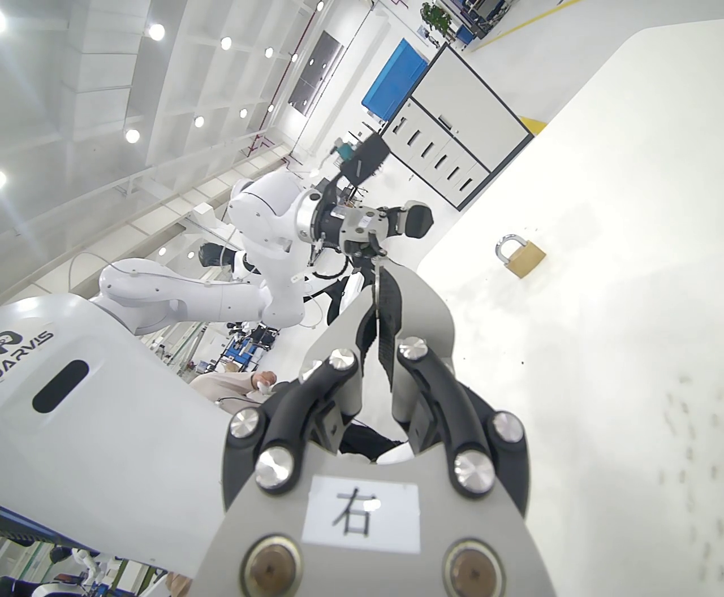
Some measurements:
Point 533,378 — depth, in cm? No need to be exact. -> Approximately 27 cm.
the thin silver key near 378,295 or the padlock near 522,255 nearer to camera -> The nearer one is the thin silver key.
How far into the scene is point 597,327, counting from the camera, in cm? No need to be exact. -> 24 cm from the camera.
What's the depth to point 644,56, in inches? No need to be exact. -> Looks like 14 in.
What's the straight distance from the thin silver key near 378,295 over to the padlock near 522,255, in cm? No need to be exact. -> Estimated: 30 cm.
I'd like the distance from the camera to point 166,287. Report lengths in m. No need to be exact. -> Close to 0.50 m.
